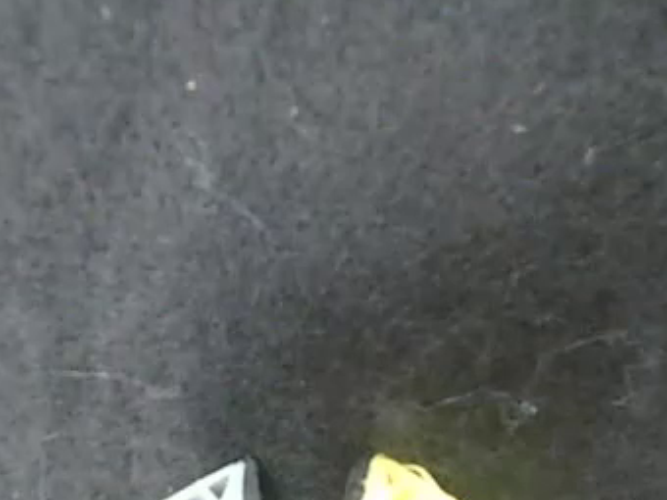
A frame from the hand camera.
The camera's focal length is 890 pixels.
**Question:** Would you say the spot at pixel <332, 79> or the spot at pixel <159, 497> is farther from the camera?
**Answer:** spot at pixel <159, 497>

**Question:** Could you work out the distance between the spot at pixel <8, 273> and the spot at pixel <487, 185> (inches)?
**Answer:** 2.7

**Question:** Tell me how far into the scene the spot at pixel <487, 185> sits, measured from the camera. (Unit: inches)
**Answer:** 4.6

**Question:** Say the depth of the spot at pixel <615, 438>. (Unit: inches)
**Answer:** 5.2

